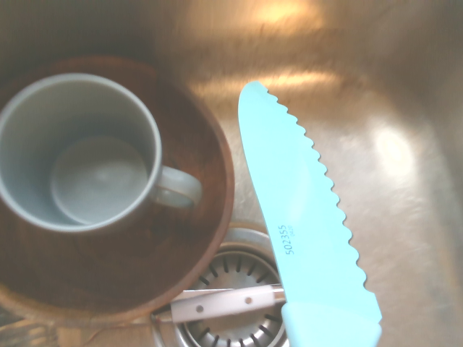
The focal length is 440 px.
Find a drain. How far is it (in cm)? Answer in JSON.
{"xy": [231, 285], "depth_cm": 32.1}
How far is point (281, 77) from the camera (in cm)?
35.7
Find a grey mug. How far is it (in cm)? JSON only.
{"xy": [80, 155], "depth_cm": 28.5}
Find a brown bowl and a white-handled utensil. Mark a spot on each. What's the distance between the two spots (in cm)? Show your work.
Brown bowl: pixel (199, 238), depth ≈ 29.2 cm
White-handled utensil: pixel (223, 303), depth ≈ 29.4 cm
Difference across the image ≈ 4.7 cm
Depth difference = 29.4 - 29.2 = 0.2 cm
Distance = sqrt(difference across the image^2 + depth difference^2) = sqrt(4.7^2 + 0.2^2) = 4.7 cm
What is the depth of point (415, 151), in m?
0.347
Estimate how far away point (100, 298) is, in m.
0.272
